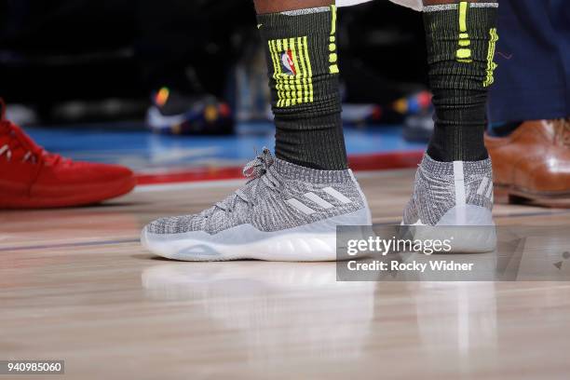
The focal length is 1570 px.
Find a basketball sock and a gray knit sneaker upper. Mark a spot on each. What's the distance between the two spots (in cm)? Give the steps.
Basketball sock: pixel (305, 86), depth ≈ 216.8 cm
Gray knit sneaker upper: pixel (273, 199), depth ≈ 221.1 cm
Gap in the image plane ≈ 16.3 cm
Depth gap = 221.1 - 216.8 = 4.3 cm
Straight-line distance = √(gap in the image plane² + depth gap²) = √(16.3² + 4.3²) = 16.9 cm
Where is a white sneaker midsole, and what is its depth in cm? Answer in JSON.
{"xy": [256, 241], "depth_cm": 219.2}
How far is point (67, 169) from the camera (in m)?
2.93
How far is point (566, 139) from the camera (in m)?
2.81
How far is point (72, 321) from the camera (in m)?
1.82
